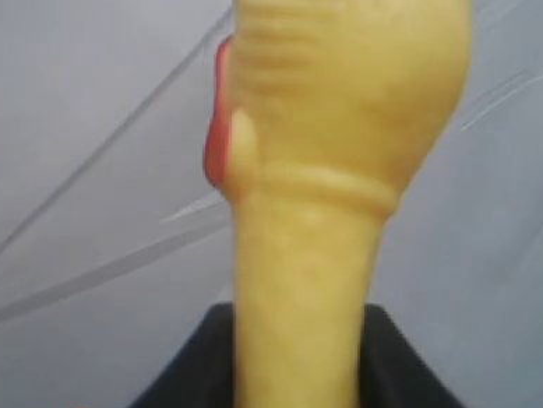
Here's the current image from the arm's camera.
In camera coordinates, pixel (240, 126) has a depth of 10 cm.
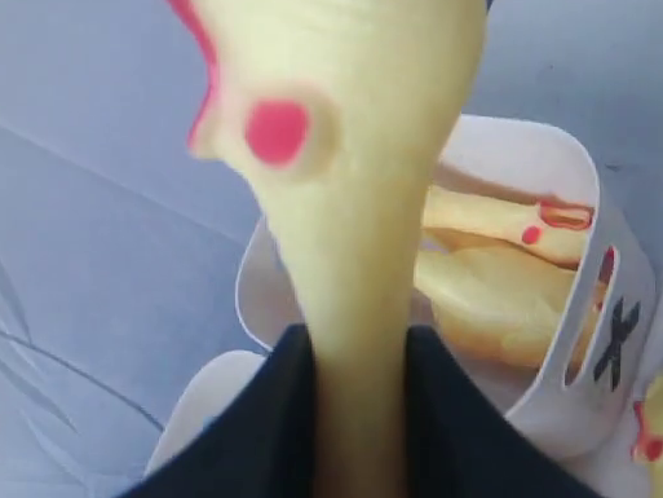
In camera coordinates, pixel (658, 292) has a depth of 42 cm.
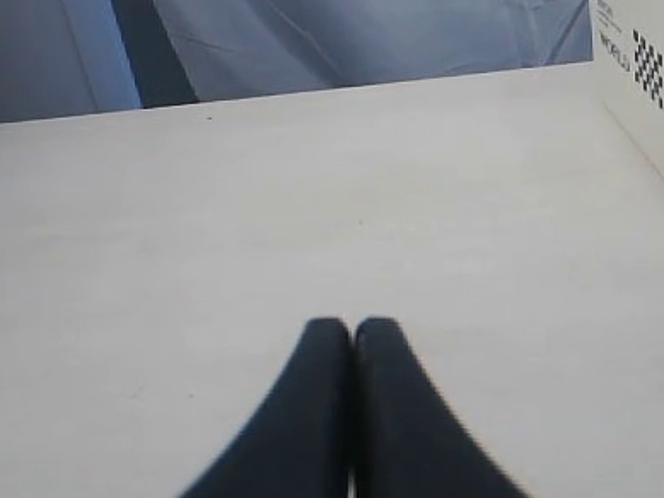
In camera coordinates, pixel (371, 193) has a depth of 54 cm.
